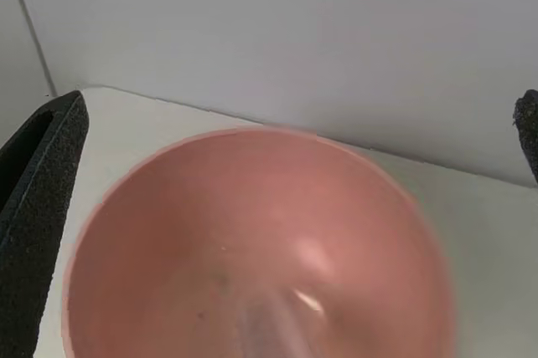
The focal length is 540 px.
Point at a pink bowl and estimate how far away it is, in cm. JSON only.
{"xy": [253, 210], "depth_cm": 27.9}
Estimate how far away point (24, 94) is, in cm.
39.3
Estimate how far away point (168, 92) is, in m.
0.36
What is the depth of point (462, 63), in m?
0.28
